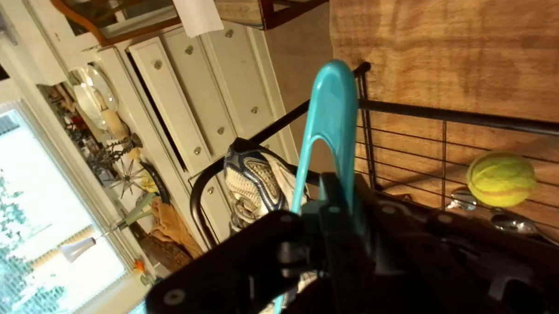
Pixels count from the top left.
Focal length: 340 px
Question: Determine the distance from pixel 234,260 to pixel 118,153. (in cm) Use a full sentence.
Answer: A string stretched from pixel 234,260 to pixel 118,153 would measure 182.9cm.

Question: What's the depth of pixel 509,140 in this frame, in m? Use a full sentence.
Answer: Along the camera's viewing axis, pixel 509,140 is 0.518m out.

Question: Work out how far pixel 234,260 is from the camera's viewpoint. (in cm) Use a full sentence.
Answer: The camera is separated from pixel 234,260 by 9.7cm.

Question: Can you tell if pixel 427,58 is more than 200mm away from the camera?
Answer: Yes.

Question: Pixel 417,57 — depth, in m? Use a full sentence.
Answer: From the lens, pixel 417,57 is about 0.549m away.

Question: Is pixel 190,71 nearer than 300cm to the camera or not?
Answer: Yes.

